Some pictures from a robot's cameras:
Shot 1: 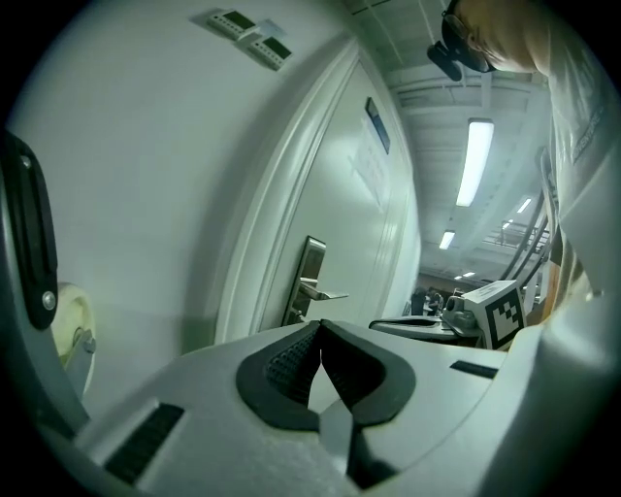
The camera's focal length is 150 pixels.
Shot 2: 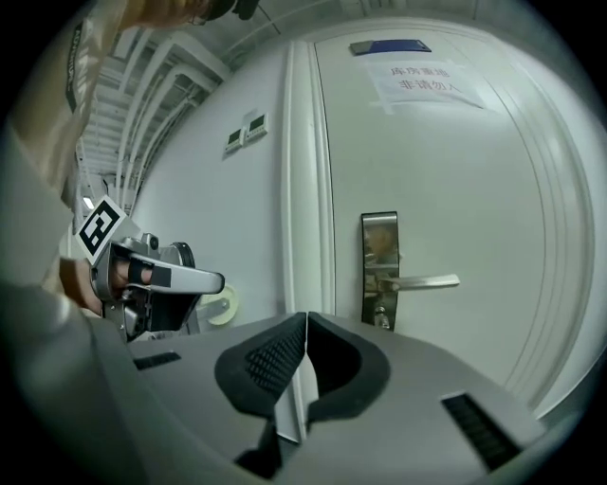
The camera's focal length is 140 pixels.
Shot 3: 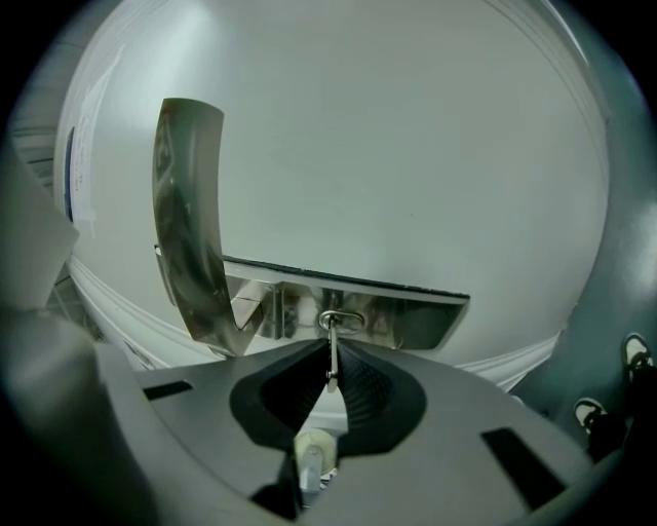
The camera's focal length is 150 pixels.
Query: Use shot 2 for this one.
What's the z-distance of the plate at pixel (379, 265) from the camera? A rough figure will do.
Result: 253 millimeters
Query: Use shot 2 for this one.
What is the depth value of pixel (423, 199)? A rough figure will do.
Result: 227 millimeters
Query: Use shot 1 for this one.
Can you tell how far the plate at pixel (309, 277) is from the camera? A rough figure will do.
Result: 361 millimeters
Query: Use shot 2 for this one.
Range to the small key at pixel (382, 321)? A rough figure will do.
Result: 247 millimeters
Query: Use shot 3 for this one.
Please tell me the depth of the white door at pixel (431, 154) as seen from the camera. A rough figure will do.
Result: 84 millimeters
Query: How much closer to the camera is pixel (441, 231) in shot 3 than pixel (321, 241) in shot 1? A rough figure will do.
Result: 280 millimeters
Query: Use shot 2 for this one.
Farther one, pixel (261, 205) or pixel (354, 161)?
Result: pixel (261, 205)
